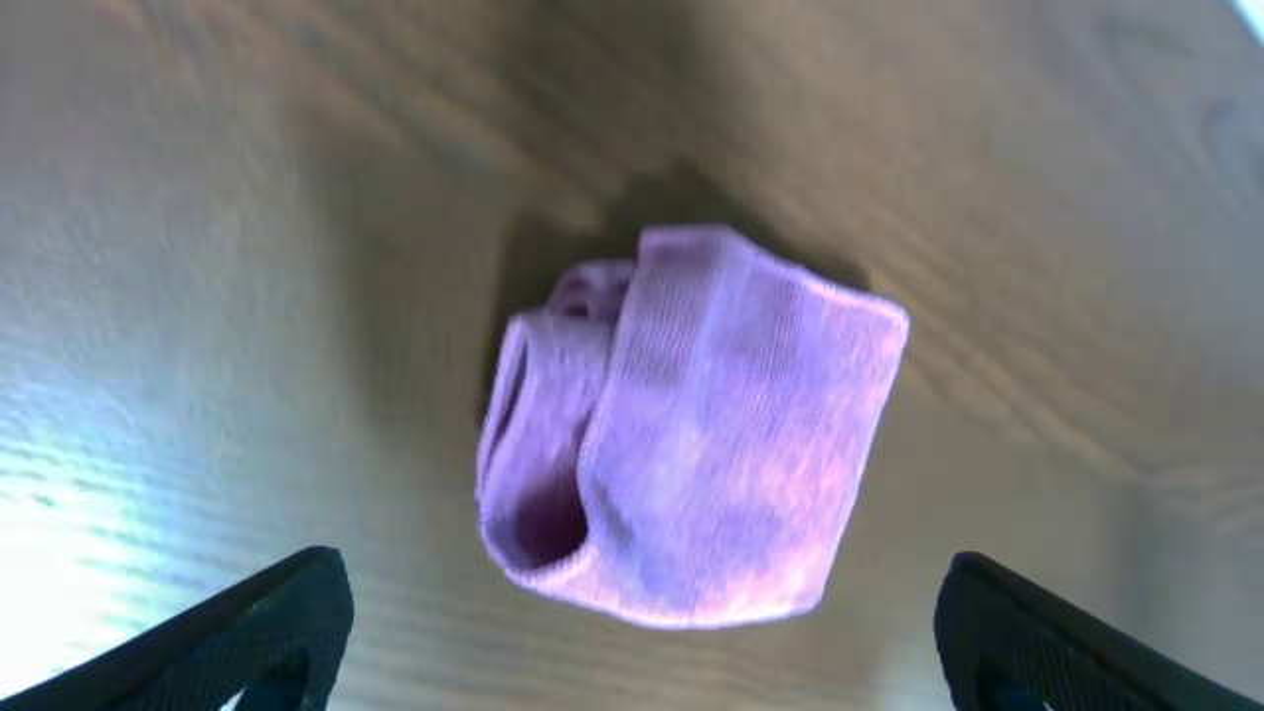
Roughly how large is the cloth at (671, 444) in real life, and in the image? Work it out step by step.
Real size ≈ 12.6 cm
Endpoints: (617, 616), (738, 234)
Size in pixels = √((738 − 617)² + (616 − 234)²) = 401 px
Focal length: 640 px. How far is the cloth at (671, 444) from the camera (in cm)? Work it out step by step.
Distance from the camera = focal length × real size ÷ size in pixels = 640 × 12.6 ÷ 401 = 20.1 cm
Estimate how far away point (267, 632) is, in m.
0.076
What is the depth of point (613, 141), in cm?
23.2
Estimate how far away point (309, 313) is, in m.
0.191
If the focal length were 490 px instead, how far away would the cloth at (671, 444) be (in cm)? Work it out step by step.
Distance from the camera = focal length × real size ÷ size in pixels = 490 × 12.6 ÷ 401 = 15.4 cm
